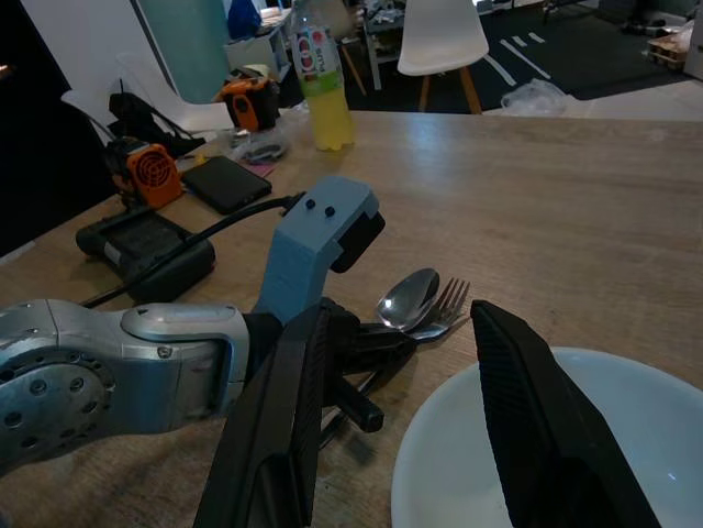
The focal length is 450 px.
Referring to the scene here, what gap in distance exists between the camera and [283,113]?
2.384ft

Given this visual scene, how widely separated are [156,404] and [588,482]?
6.98 inches

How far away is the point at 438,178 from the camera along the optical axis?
0.478 metres

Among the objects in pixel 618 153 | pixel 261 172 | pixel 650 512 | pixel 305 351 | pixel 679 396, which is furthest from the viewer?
pixel 261 172

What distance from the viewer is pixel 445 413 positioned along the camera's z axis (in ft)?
0.653

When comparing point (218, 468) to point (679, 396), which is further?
point (679, 396)

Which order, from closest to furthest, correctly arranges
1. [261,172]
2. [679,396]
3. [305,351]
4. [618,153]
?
[305,351], [679,396], [618,153], [261,172]

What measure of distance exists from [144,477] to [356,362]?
0.481 ft

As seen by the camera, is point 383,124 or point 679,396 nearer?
point 679,396

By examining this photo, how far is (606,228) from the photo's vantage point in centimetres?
34.8

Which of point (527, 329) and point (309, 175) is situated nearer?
point (527, 329)

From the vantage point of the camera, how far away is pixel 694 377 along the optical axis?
0.231 meters

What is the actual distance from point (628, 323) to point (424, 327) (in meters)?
0.126

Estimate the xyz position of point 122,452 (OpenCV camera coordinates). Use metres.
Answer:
(-0.150, 0.126, 0.274)

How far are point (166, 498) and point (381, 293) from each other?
0.196 m

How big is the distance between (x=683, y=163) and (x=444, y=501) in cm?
38.3

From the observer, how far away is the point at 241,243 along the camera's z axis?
46.5cm

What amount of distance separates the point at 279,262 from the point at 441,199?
262mm

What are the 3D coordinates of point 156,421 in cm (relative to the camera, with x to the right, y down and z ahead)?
(-8.9, 7.3, 19.0)

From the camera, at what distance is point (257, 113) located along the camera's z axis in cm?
68.7

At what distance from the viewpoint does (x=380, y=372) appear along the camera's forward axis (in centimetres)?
27.8

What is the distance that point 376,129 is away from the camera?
0.635m

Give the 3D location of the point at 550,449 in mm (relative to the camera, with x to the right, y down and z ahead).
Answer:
(30, 30, 67)
